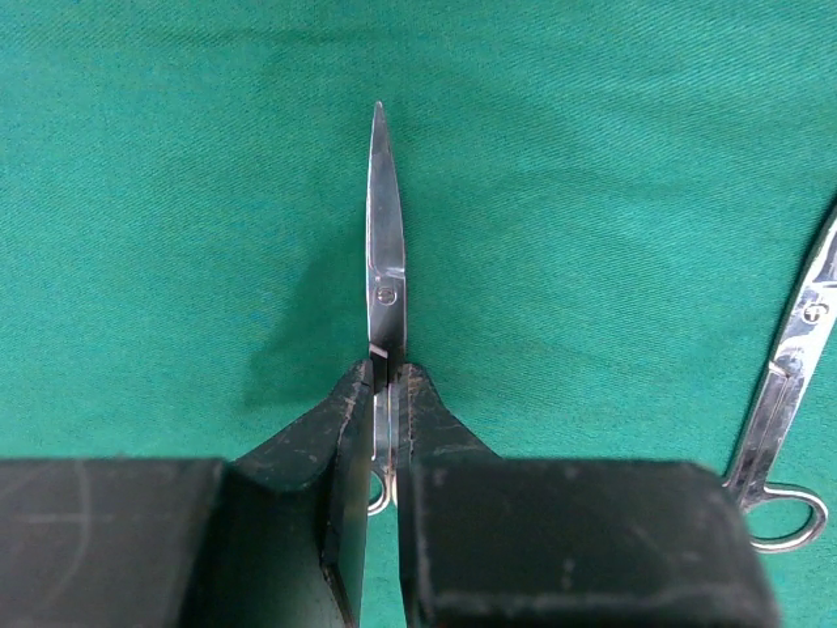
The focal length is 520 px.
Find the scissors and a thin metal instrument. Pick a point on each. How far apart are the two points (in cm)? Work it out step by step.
Scissors: pixel (801, 340), depth ≈ 12.6 cm
Thin metal instrument: pixel (385, 225), depth ≈ 12.5 cm
Gap in the image plane ≈ 10.7 cm
Depth gap = 12.6 - 12.5 = 0.1 cm
Total distance = sqrt(gap in the image plane^2 + depth gap^2) = sqrt(10.7^2 + 0.1^2) = 10.7 cm
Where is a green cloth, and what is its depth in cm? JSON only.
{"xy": [617, 166], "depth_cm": 11.2}
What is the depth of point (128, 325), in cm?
15.4
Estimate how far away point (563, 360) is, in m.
0.139
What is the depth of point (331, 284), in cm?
13.7
